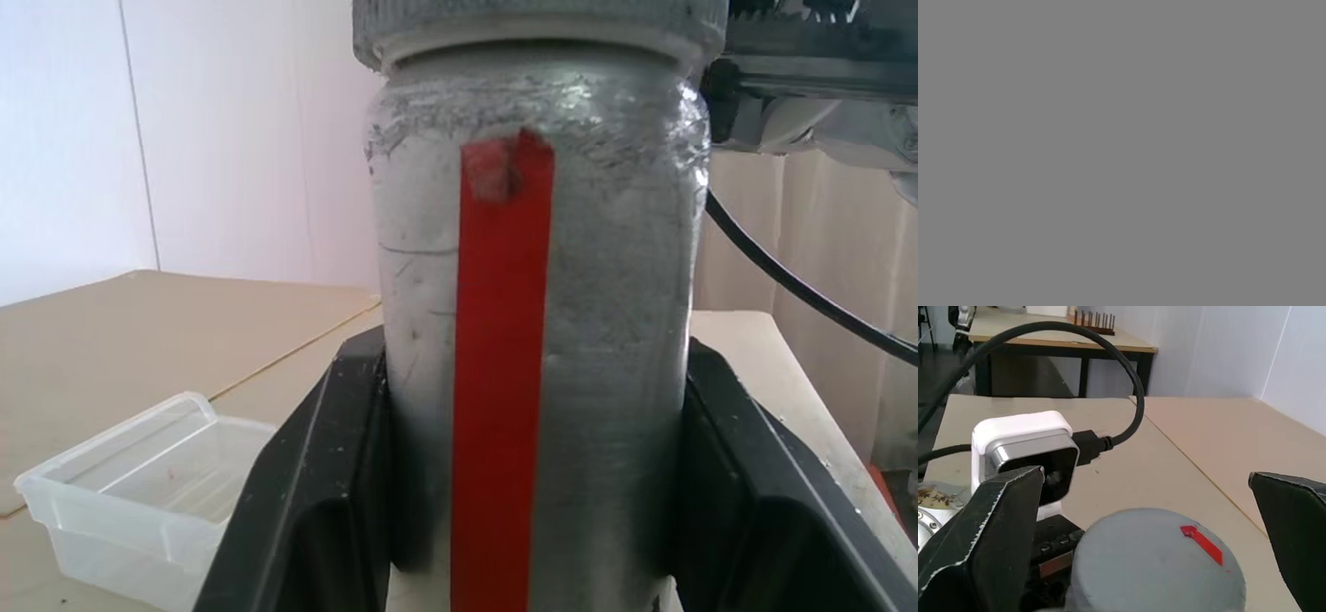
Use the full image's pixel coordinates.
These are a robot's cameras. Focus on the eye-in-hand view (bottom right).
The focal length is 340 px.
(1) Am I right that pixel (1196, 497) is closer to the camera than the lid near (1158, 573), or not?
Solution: No
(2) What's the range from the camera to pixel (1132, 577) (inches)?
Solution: Around 3 inches
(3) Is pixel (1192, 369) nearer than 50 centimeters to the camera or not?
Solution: No
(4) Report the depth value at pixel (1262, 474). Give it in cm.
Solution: Around 10 centimeters
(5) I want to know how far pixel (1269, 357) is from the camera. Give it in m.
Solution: Around 0.85 meters
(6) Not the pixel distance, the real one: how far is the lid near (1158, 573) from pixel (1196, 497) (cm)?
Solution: Around 39 centimeters
